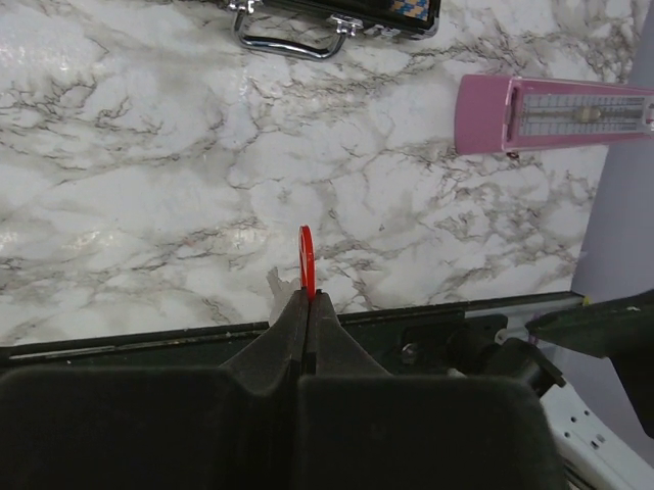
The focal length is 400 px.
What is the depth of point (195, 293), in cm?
40.3
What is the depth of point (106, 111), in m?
0.33
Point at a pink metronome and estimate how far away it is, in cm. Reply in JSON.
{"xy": [507, 114], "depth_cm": 43.1}
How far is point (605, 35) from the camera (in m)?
0.56
